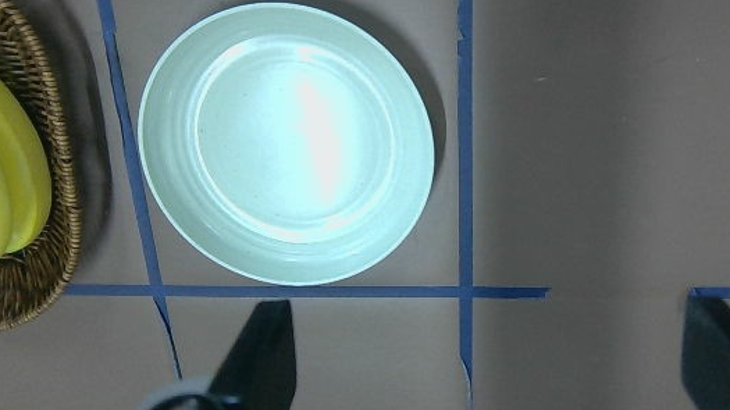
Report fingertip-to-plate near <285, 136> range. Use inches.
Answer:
My estimate: 12.4 inches.
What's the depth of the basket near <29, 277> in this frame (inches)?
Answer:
18.7 inches.
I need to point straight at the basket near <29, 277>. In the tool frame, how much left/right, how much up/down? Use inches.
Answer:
It's 12.6 inches left and 4.5 inches down.
